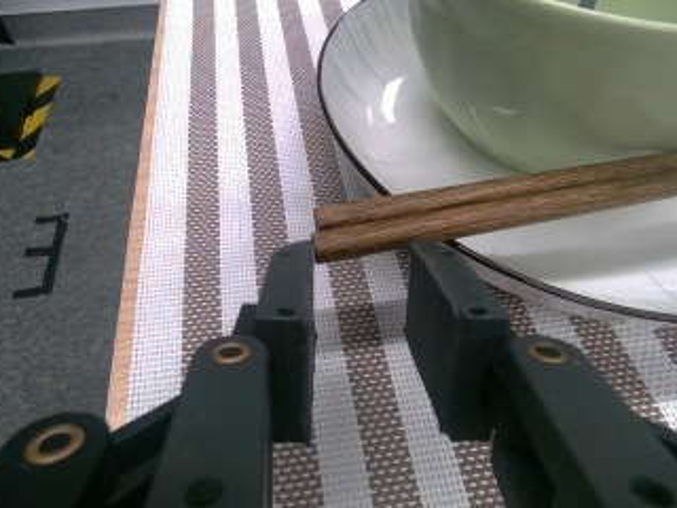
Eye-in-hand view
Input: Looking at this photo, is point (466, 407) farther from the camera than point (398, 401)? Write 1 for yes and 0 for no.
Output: 0
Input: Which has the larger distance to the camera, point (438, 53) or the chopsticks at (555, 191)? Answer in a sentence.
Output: Of point (438, 53) and the chopsticks at (555, 191), the camera is farther from point (438, 53).
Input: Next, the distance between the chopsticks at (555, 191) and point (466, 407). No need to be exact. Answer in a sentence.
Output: The distance of the chopsticks at (555, 191) from point (466, 407) is about 58 mm.
